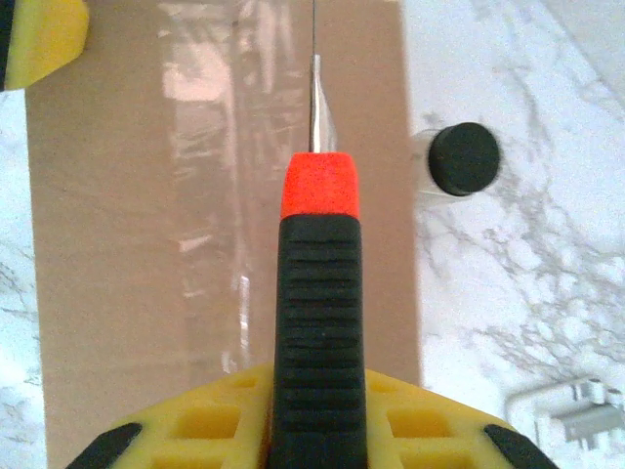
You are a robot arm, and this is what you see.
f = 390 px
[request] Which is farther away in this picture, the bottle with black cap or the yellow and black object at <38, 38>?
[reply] the bottle with black cap
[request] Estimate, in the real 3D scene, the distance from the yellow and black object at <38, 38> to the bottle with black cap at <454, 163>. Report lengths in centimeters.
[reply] 19.7 centimetres
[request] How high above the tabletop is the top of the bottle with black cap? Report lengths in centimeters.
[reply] 10.7 centimetres
